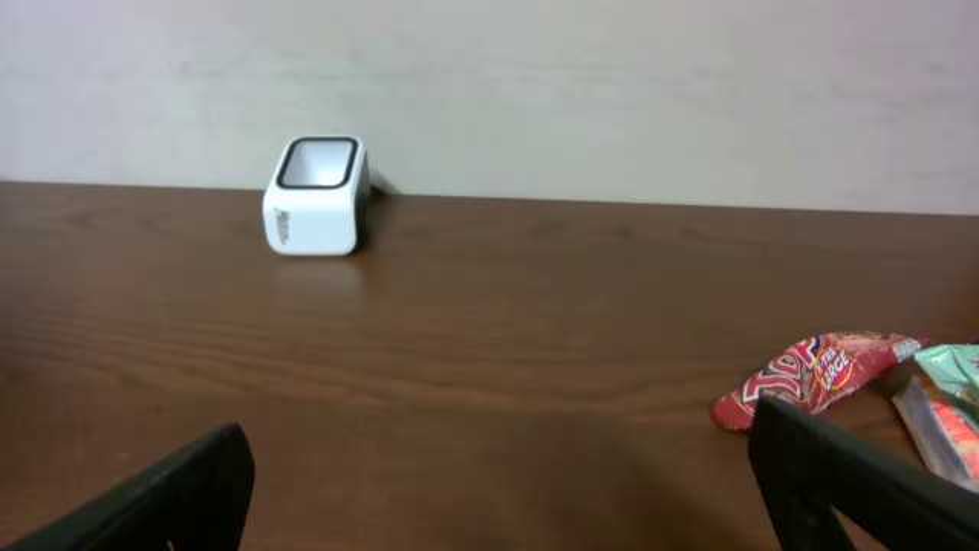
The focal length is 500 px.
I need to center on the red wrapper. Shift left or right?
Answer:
My answer: right.
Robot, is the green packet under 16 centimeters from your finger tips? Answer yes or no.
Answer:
no
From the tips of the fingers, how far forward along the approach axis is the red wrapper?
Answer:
About 19.9 centimeters along the axis.
